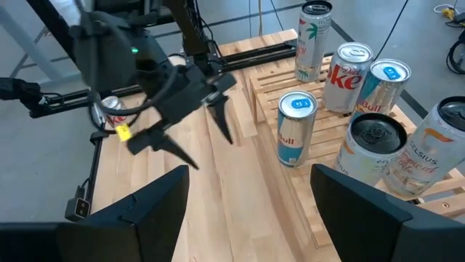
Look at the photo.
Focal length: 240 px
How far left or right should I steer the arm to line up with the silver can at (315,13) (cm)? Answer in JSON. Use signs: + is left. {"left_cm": -14.2}
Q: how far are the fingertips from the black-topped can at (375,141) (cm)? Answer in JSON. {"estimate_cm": 19.6}
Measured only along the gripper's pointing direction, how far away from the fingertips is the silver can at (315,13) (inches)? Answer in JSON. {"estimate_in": 14.7}
